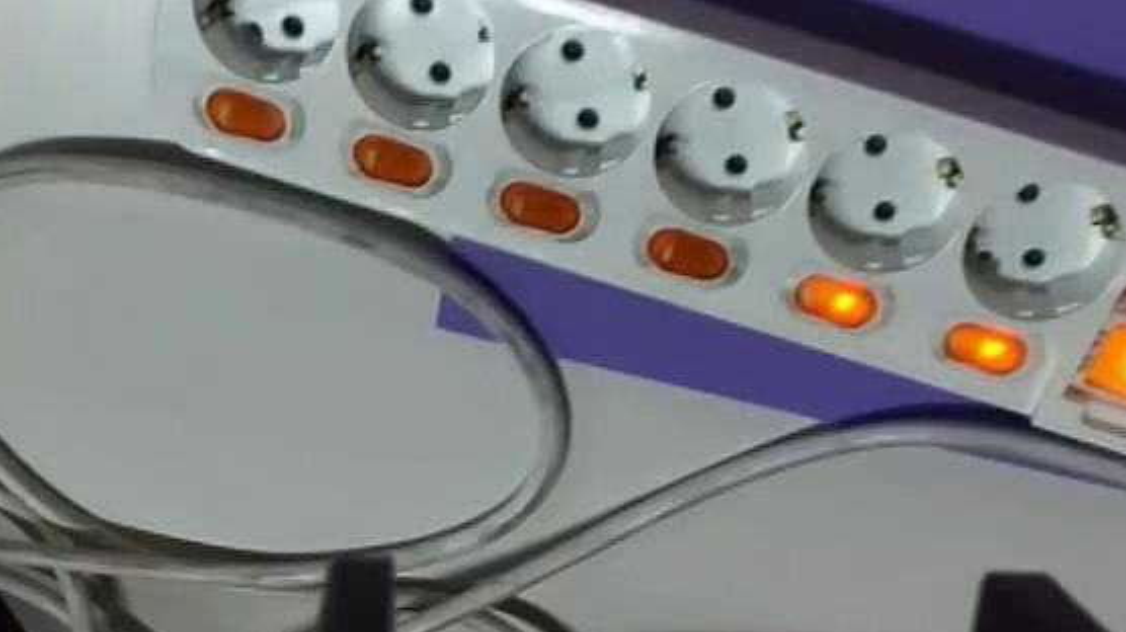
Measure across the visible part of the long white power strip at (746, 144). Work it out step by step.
Real span: about 7.7 cm
Edges: (694, 311), (783, 31)
Span in pixels = sqrt((783 - 694)^2 + (311 - 31)^2) = 294 px
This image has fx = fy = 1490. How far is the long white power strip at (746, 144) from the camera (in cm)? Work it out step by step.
Depth = focal length * real span / span in pixels = 1490 * 7.7 / 294 = 39.0 cm
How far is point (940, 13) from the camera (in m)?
0.394
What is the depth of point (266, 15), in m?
0.403
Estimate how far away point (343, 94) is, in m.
0.393
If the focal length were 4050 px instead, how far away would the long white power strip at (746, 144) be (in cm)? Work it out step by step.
Depth = focal length * real span / span in pixels = 4050 * 7.7 / 294 = 106.1 cm
